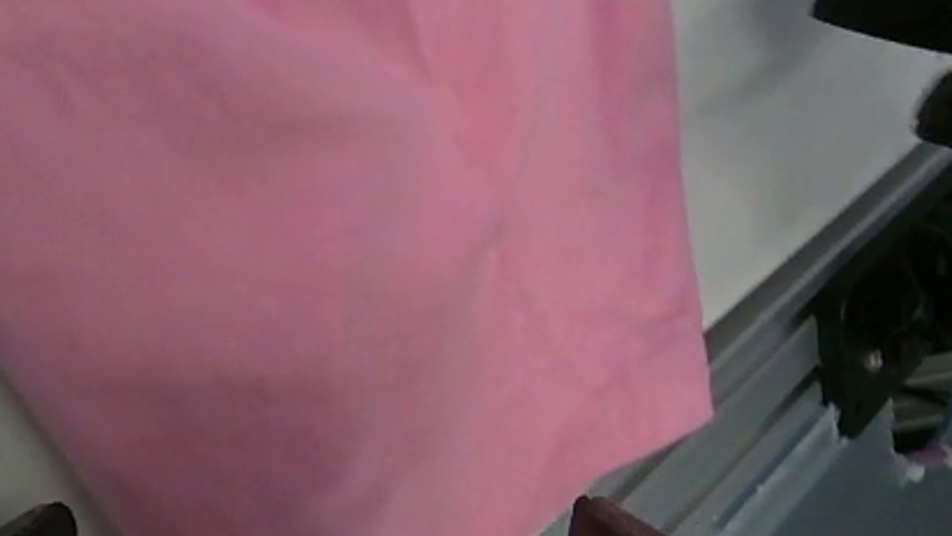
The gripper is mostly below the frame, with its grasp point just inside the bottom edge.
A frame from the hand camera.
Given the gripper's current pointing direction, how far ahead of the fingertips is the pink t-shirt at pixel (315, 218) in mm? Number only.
60
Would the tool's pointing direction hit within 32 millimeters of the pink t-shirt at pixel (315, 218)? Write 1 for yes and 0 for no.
1
